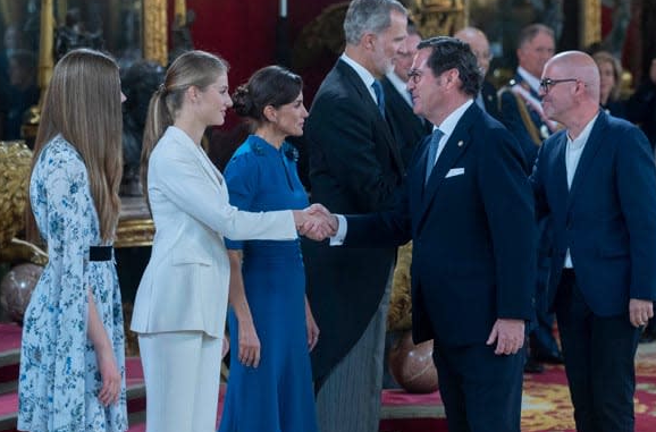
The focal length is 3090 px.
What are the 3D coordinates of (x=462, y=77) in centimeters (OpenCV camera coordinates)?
(39, -41, 908)

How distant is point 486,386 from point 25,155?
216 inches

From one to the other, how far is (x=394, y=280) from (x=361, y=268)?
3.21 meters

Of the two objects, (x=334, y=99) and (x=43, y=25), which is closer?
(x=334, y=99)

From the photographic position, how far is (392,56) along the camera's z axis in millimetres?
10259

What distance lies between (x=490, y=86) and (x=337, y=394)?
5.42 meters

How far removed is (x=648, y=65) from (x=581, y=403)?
15.0 meters

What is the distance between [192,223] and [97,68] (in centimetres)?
67

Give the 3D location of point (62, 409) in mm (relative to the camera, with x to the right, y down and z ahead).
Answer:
(-698, 511, 8146)

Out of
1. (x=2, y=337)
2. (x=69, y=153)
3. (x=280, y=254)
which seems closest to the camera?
(x=69, y=153)

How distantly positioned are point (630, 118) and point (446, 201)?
32.6ft

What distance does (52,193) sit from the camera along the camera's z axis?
805cm

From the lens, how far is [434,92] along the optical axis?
9087mm

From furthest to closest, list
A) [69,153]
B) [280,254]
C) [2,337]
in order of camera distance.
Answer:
[2,337]
[280,254]
[69,153]

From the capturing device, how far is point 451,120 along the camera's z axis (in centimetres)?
910

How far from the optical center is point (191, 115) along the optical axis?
28.7ft

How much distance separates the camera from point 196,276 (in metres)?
8.57

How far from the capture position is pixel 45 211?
8139 mm

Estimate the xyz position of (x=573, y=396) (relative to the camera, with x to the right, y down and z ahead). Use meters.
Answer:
(0.80, 0.59, 10.06)

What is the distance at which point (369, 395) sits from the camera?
10218 mm

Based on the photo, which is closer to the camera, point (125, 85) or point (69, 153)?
point (69, 153)

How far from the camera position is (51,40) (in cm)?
1787
